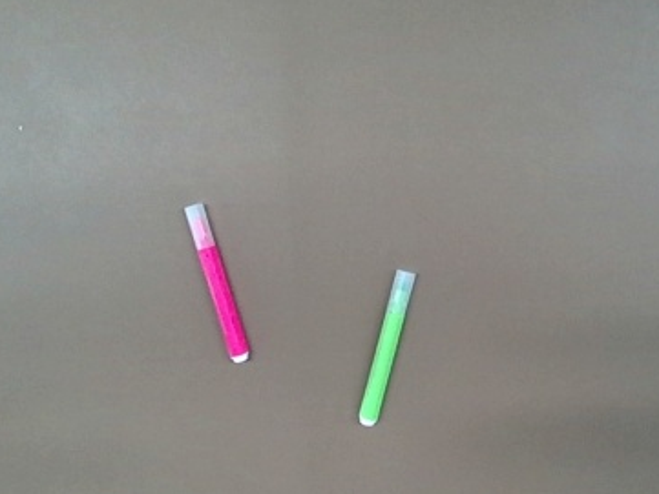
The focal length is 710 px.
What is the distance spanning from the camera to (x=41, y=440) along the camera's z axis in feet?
1.966

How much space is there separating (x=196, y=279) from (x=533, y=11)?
0.335 meters

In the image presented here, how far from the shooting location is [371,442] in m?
0.583

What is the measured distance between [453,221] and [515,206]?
0.050 metres

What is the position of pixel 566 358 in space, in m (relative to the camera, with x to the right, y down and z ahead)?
(0.194, 0.091, 0.568)

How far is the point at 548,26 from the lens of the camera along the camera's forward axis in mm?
549

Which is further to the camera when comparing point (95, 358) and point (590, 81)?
point (95, 358)

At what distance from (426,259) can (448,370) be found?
0.308 ft

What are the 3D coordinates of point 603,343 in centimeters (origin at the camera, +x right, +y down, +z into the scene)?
(22.2, 7.9, 56.5)

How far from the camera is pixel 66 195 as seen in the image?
1.904 ft

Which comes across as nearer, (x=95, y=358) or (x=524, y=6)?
(x=524, y=6)

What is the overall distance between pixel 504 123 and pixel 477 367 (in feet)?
0.641

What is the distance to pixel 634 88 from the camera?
1.800ft

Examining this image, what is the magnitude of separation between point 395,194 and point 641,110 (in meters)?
0.199

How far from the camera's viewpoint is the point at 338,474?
1.925 ft

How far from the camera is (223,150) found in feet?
1.871

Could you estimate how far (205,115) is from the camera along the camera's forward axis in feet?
1.867

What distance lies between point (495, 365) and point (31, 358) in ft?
1.277

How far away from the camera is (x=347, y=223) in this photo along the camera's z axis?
1.868 ft

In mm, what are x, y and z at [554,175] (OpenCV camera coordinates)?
(176, -55, 557)
